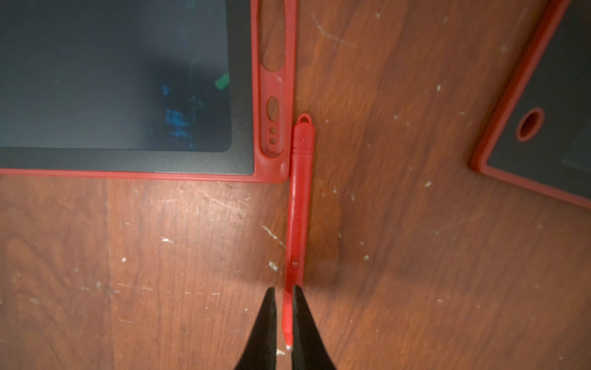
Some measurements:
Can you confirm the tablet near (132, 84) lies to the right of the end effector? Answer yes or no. No
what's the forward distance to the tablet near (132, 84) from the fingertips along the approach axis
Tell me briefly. Roughly 0.024 metres.
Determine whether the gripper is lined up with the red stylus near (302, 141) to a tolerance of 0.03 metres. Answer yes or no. No
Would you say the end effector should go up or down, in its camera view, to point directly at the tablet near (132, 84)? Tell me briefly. It's up.
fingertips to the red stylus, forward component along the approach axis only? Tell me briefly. Something like 0.018 metres.
